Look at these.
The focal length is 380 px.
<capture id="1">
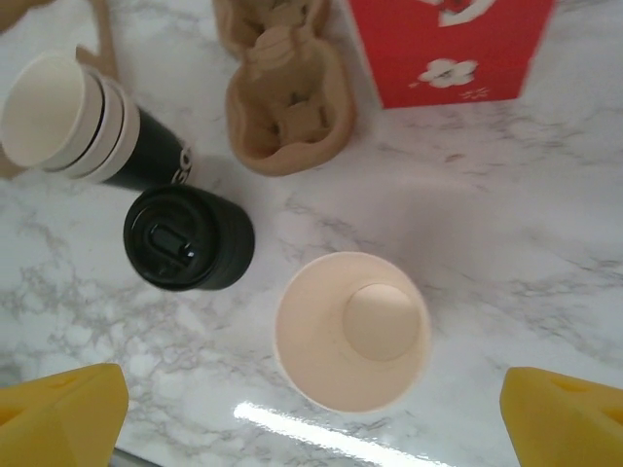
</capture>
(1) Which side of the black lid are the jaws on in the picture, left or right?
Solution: right
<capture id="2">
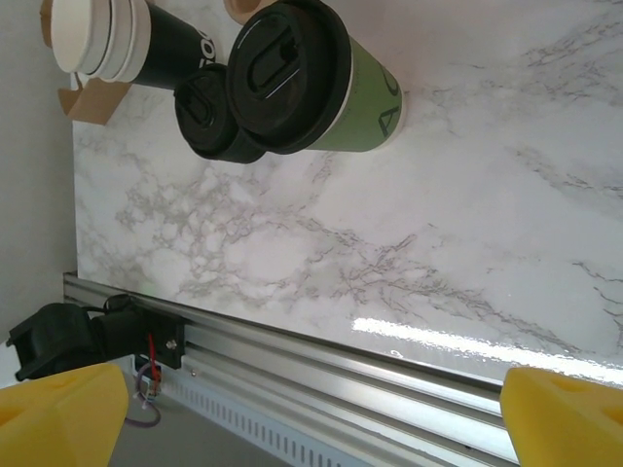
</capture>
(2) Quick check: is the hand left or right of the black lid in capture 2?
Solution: right
